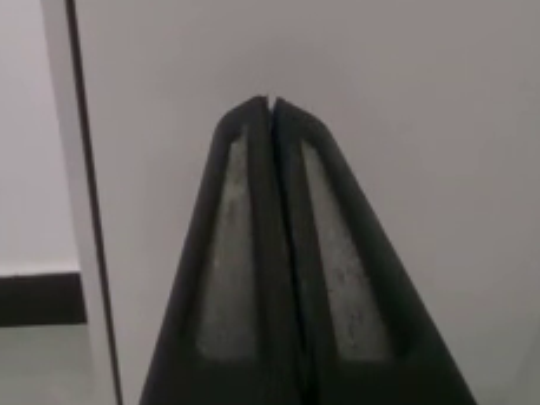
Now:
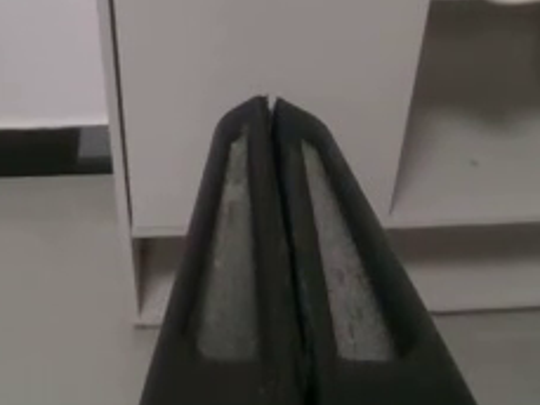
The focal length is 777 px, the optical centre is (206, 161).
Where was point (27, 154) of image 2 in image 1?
out of view
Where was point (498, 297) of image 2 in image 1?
out of view
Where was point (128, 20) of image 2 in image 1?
[117, 269]
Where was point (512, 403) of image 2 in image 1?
out of view
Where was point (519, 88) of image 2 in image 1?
out of view
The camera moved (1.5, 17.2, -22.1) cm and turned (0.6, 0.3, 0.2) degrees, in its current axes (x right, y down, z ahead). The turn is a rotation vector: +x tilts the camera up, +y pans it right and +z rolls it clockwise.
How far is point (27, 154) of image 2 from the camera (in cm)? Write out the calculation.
Same point in image 1: out of view, so can't triangulate
Depth by eye ≈ 103.2 cm
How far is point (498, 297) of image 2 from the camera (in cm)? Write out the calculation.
Same point in image 1: out of view, so can't triangulate
Depth by eye ≈ 89.9 cm
